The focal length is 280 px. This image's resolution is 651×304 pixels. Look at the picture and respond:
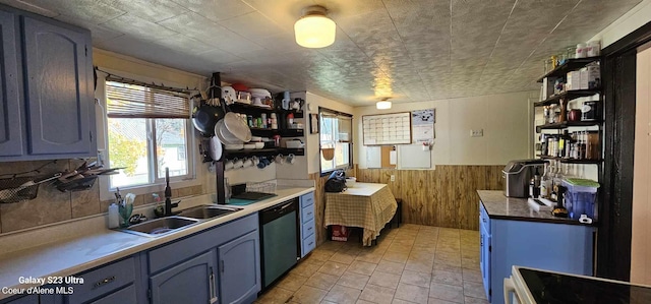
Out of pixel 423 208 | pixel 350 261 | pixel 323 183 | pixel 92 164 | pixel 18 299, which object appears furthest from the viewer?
pixel 423 208

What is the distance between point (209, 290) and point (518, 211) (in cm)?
242

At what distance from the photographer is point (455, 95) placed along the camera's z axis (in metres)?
4.08

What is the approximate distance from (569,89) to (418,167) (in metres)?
2.79

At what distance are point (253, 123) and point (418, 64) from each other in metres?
1.79

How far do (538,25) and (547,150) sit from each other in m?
1.18

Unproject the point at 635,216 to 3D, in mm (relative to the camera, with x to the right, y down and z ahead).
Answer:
(1864, 386, 1664)

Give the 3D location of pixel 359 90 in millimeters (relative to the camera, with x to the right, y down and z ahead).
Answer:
(439, -787, 3564)

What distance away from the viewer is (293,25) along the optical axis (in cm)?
160

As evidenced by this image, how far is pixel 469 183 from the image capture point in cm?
429

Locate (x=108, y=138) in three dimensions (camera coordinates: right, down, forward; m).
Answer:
(-1.55, -0.09, 1.97)

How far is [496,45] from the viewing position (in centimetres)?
201

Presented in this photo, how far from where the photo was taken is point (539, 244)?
2000 millimetres

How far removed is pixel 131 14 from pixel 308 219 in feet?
8.40

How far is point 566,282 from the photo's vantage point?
1048 millimetres

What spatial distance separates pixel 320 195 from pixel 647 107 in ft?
9.94

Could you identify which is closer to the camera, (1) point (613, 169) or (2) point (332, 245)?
(1) point (613, 169)

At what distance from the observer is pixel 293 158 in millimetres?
3578

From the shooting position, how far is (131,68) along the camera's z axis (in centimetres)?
210

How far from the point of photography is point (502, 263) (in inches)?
83.6

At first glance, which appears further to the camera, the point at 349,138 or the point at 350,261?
the point at 349,138

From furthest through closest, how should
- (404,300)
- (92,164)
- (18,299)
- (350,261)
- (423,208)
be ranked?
(423,208) → (350,261) → (404,300) → (92,164) → (18,299)

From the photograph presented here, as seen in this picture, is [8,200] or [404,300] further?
[404,300]
